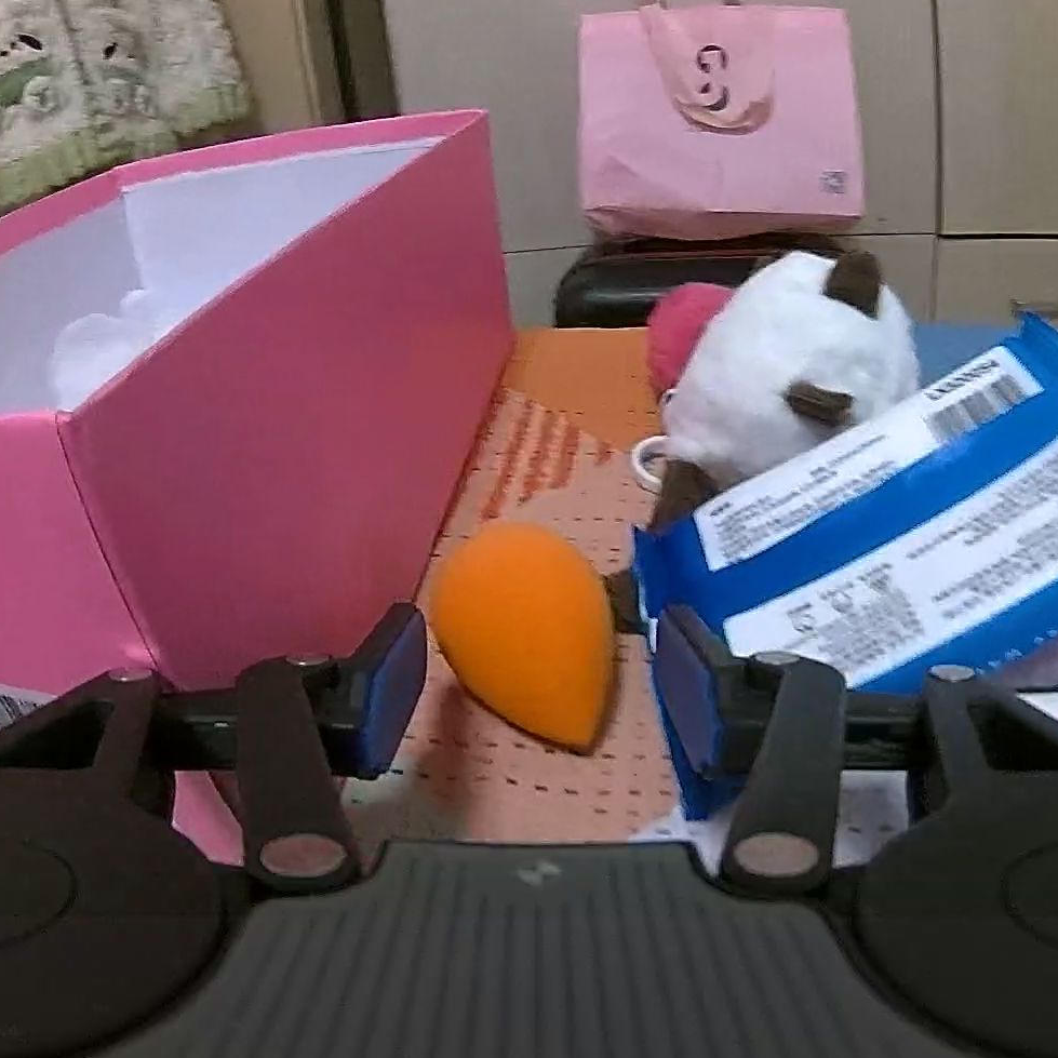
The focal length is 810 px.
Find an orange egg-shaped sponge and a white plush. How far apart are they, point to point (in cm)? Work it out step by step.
Orange egg-shaped sponge: at (524, 619), depth ≈ 16.9 cm
White plush: at (784, 371), depth ≈ 21.4 cm
Gap in the image plane ≈ 9.1 cm
Depth gap = 21.4 − 16.9 = 4.5 cm
Straight-line distance = √(gap in the image plane² + depth gap²) = √(9.1² + 4.5²) = 10.2 cm
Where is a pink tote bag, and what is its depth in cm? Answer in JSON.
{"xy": [718, 121], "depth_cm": 82.5}
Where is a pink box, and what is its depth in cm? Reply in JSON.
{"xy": [92, 524], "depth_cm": 9.5}
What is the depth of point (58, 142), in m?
0.774
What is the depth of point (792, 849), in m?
0.059
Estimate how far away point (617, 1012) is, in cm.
4.1
